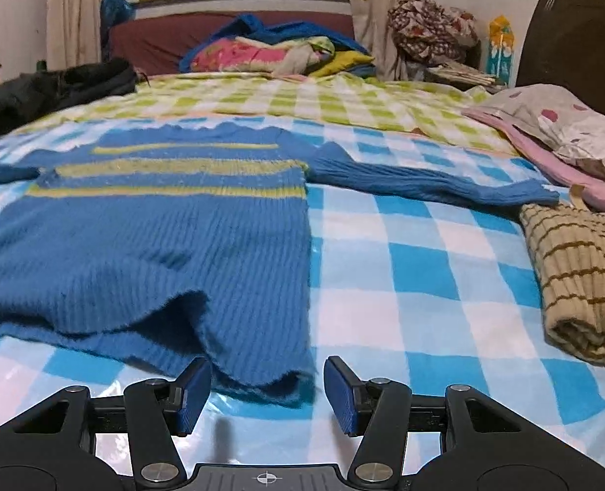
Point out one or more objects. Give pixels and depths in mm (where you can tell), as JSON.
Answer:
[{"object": "folded beige striped garment", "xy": [594, 277]}, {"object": "pillow", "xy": [585, 135]}, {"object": "blue knitted sweater", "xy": [150, 243], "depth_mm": 285}, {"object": "blue-and-white checked sheet", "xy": [389, 281], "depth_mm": 279}]

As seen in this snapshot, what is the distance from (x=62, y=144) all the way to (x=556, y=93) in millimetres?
1147

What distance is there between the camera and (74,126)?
0.65 meters

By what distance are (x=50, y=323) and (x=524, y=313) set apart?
1.210 ft

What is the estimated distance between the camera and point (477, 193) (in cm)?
39.5

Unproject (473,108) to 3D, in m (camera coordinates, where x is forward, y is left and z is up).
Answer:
(0.929, -0.499, 0.402)

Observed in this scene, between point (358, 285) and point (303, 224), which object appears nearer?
point (358, 285)

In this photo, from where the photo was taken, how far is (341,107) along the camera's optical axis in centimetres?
81.5

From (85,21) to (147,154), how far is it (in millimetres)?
2348

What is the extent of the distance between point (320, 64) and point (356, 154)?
1.49 metres

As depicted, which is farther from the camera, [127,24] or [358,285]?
[127,24]

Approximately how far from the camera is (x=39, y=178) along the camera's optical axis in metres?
0.37

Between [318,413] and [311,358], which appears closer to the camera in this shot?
[318,413]

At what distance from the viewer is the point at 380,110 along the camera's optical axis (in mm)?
830

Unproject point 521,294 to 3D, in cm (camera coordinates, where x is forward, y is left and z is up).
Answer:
(28.5, -19.8, -4.0)

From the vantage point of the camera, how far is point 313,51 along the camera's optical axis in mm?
1788

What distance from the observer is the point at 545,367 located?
219mm

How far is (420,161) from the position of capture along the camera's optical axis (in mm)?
564
